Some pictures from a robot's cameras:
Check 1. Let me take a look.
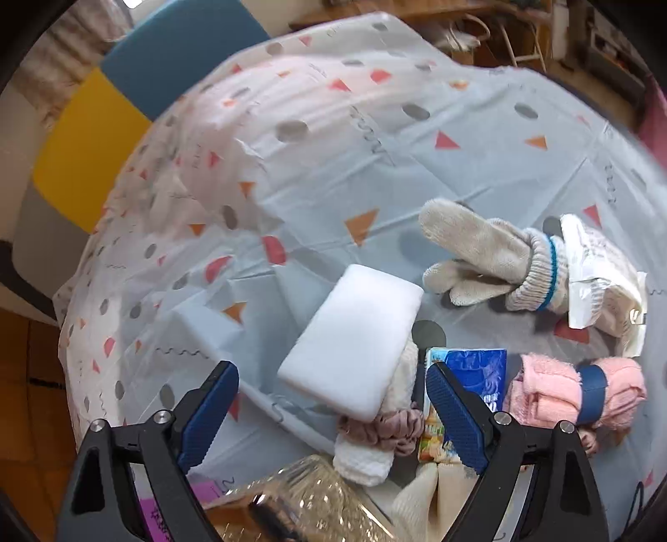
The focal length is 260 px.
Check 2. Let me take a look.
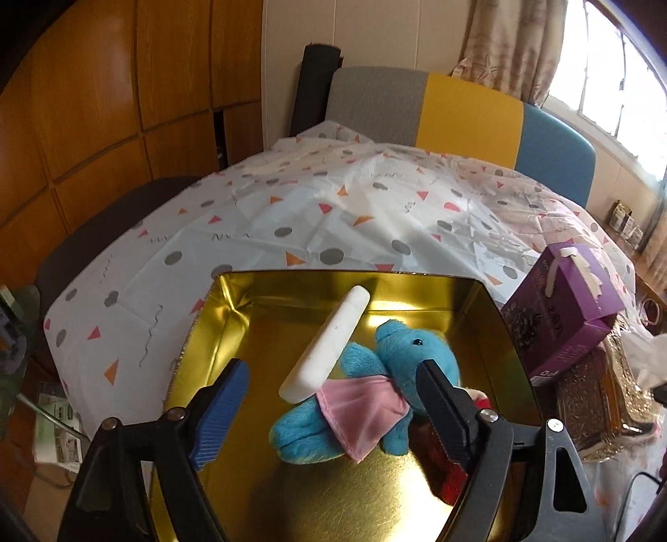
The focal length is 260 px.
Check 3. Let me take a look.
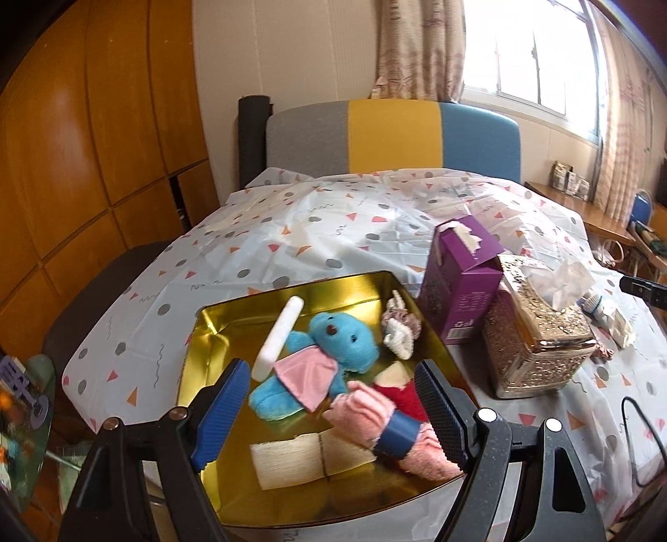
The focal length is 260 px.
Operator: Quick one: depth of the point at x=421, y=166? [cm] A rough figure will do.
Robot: 88 cm
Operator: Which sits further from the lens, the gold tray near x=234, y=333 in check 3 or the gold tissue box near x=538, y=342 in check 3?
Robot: the gold tray
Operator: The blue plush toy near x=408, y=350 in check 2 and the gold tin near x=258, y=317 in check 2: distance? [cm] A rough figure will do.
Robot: 17 cm
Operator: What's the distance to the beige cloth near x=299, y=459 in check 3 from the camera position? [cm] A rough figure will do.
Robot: 19 cm
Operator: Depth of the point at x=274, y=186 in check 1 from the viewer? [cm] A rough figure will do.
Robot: 20 cm
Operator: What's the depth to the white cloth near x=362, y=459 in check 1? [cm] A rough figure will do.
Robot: 13 cm
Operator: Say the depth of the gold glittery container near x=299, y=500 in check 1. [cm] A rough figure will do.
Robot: 10 cm
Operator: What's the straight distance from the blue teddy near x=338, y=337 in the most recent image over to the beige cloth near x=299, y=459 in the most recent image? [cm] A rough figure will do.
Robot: 12 cm
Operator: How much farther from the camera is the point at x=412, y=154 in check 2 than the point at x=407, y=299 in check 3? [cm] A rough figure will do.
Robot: 42 cm
